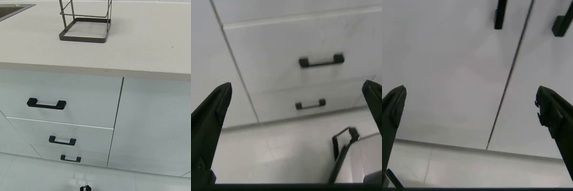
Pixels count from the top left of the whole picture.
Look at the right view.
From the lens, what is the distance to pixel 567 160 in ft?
0.304

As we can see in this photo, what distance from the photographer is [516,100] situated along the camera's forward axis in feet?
1.252

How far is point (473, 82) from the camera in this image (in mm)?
339

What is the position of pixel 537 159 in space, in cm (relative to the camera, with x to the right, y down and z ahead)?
(22.4, 24.2, 67.2)

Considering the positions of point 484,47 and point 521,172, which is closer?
point 484,47

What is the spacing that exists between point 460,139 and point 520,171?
26.7 cm

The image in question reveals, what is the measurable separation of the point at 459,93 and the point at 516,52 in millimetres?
145

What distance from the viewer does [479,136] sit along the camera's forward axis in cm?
51.8

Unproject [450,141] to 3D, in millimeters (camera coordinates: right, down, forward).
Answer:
(-93, 157, 576)

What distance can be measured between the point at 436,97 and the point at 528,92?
0.648 feet

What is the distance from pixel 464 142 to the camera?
562 millimetres

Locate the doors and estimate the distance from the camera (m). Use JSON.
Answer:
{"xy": [509, 79], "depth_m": 0.336}

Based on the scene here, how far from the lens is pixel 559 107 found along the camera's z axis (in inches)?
4.06

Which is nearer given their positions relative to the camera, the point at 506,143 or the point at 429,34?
the point at 429,34

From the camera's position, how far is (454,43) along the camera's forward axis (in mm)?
270

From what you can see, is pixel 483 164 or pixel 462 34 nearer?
pixel 462 34

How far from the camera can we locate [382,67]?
31.9 cm

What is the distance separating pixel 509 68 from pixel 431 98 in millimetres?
189
